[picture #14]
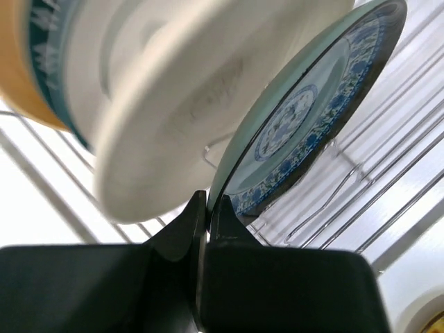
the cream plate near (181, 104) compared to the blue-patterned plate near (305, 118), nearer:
The cream plate
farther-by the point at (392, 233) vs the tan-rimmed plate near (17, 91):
11.2 centimeters
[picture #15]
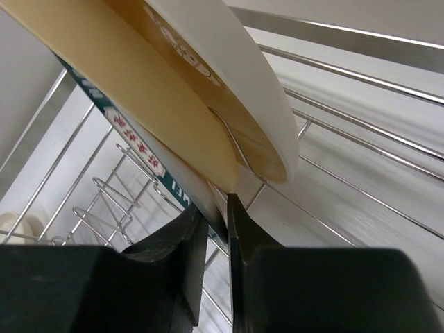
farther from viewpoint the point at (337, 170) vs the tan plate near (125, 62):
The point at (337, 170)
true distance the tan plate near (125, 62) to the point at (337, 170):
16.5 centimeters
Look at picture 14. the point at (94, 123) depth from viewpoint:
17.4 centimeters
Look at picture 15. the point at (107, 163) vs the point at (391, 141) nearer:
The point at (391, 141)
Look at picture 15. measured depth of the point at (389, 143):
18.5 centimeters
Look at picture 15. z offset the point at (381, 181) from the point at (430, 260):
2.7 centimeters
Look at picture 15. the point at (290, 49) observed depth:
25.6 centimeters
